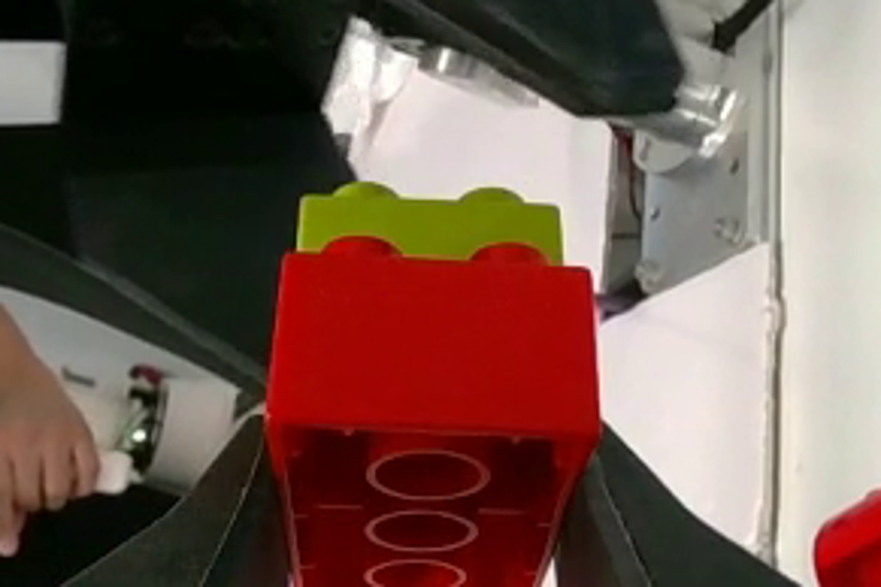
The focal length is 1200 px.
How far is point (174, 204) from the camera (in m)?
0.20
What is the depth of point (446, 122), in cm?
89.0
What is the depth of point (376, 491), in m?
0.12
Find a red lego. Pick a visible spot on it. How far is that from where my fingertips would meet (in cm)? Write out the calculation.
Where the fingertips would meet: at (429, 442), depth ≈ 14.9 cm
Red lego: at (434, 382), depth ≈ 11.3 cm
Ahead = object depth - fingertip depth = 11.3 - 14.9 = -3.6 cm
Right of the fingertips ≈ 0.1 cm
Down from the fingertips ≈ -1.1 cm
Total distance = sqrt(ahead^2 + right^2 + down^2) = sqrt((-3.6)^2 + 0.1^2 + (-1.1)^2) = 3.8 cm
